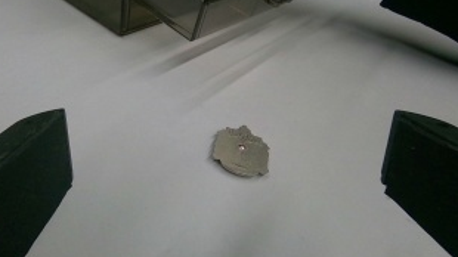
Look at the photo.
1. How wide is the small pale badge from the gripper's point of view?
35mm
